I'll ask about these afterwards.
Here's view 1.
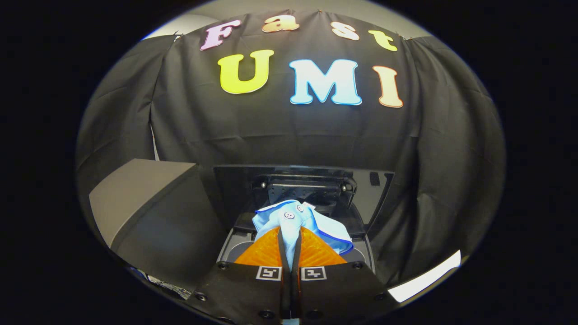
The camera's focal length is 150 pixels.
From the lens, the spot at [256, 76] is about 24 in away.
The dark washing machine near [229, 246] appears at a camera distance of 13 in.
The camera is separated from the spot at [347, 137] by 28 in.
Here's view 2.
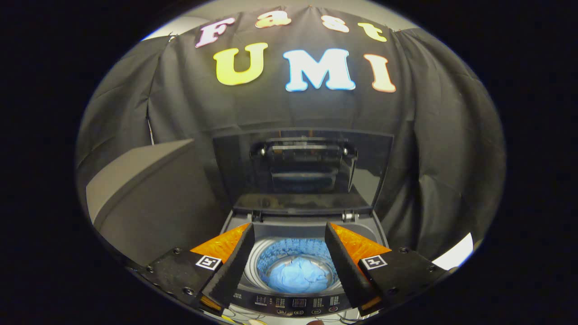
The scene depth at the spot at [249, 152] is 10 in.
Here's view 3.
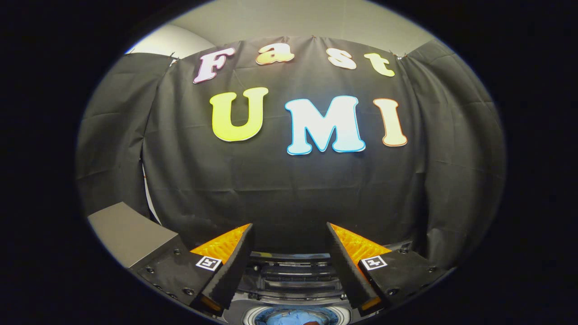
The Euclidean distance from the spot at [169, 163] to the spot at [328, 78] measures 39 in.
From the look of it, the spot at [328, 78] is 24 in from the camera.
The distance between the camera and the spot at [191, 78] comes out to 23 in.
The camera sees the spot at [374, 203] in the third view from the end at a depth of 10 in.
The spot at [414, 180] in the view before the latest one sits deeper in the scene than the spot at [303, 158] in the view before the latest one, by 16 in.
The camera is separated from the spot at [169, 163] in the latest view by 24 in.
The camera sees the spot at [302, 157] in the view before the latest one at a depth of 11 in.
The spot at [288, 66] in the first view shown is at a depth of 22 in.
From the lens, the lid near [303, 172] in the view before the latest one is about 11 in away.
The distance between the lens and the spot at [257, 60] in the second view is 22 in.
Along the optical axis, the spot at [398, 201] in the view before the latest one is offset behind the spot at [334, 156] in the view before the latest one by 23 in.
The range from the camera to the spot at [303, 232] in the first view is 5 in.
